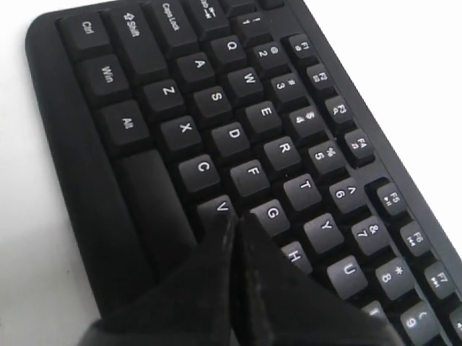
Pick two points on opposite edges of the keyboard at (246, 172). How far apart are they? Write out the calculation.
Actual size ≈ 15.5 cm
Endpoints: (57, 172), (406, 172)
Size in pixels = 406 - 57 = 349 px
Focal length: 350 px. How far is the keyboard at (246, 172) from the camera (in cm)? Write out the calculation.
Distance = focal length · actual size / size in pixels = 350 · 15.5 / 349 = 15.5 cm
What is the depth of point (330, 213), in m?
0.154
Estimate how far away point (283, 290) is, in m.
0.070
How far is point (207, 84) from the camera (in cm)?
16.2
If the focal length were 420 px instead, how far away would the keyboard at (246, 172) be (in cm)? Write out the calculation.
Distance = focal length · actual size / size in pixels = 420 · 15.5 / 349 = 18.7 cm
